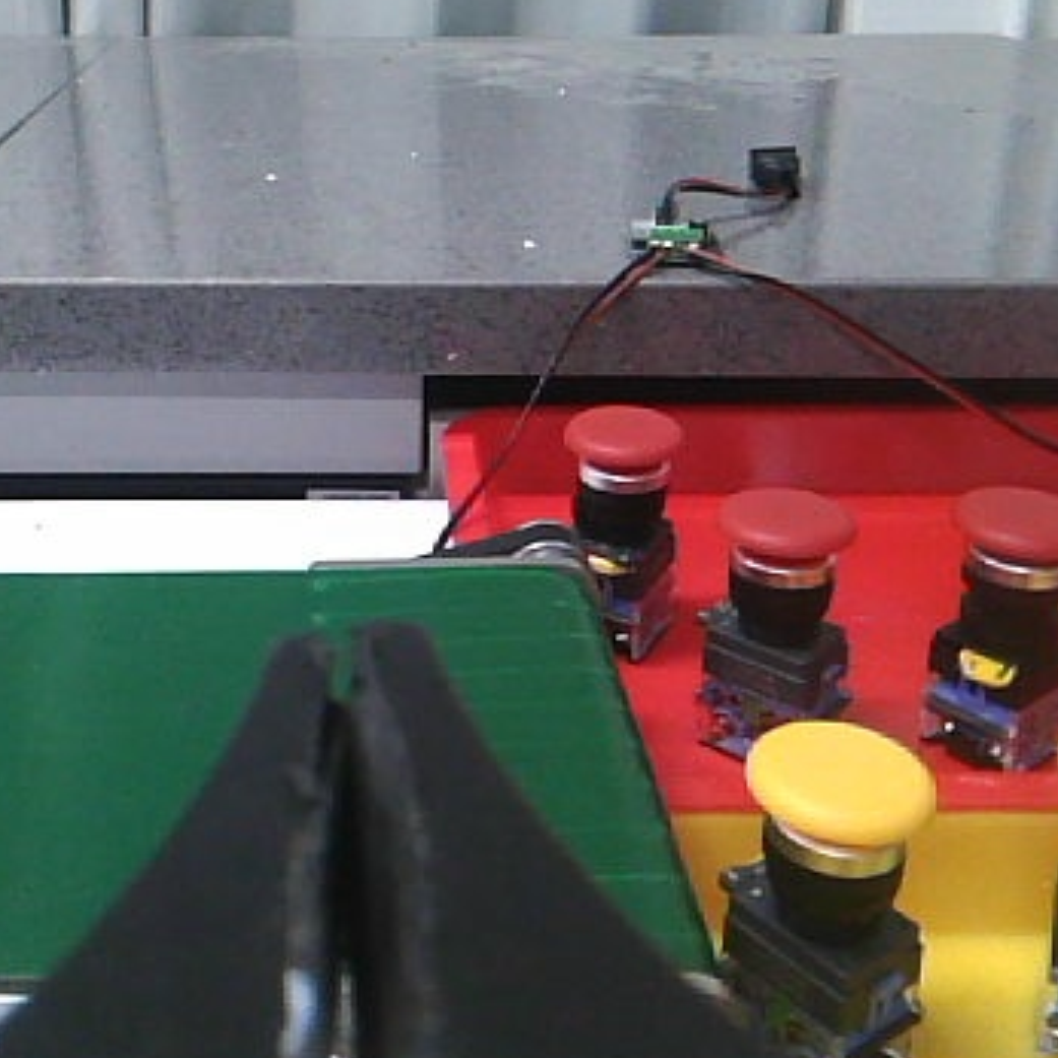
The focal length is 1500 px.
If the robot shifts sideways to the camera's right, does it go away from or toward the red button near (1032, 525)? toward
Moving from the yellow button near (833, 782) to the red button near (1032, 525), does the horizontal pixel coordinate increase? yes
